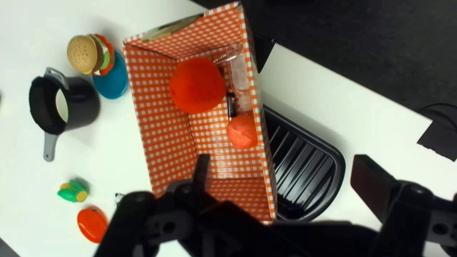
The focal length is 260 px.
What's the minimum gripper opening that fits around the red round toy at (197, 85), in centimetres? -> 7.8 cm
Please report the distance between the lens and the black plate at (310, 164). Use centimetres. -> 42.0 cm
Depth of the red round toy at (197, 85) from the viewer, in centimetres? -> 36.0 cm
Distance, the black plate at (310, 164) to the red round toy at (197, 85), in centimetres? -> 21.8 cm
